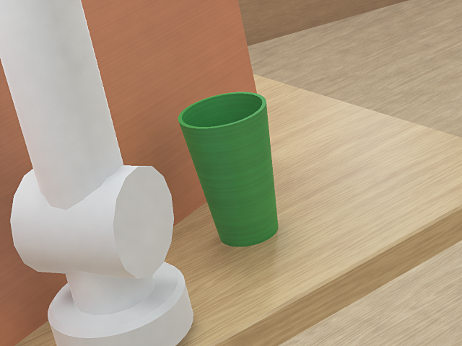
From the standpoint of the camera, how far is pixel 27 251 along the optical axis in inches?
26.38

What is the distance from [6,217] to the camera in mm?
716

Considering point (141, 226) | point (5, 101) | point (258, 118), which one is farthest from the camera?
point (258, 118)

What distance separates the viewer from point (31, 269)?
740mm

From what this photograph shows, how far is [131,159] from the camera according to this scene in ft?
2.646

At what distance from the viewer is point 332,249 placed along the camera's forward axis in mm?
768

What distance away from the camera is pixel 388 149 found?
90.6 centimetres

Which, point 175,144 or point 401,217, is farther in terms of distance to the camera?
point 175,144

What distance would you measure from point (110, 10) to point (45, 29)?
174 mm

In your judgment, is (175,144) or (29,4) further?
(175,144)

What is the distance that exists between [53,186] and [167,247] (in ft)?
0.300

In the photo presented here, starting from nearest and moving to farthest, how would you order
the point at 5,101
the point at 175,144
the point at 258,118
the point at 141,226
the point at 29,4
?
the point at 29,4 → the point at 141,226 → the point at 5,101 → the point at 258,118 → the point at 175,144

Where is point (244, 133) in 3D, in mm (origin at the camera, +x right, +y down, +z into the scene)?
(10, -29, 753)

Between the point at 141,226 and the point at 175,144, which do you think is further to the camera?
the point at 175,144

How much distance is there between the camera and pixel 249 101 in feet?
2.616

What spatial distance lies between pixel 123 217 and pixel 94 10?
0.191 m

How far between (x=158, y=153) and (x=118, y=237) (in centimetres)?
20.2

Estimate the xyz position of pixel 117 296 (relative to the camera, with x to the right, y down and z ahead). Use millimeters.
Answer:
(-75, 81, 676)

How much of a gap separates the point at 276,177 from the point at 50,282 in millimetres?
237

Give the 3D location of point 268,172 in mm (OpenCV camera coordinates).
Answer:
(28, 0, 783)

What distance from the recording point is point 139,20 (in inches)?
31.35

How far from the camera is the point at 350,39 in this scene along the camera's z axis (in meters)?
3.478

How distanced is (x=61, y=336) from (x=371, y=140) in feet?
1.218
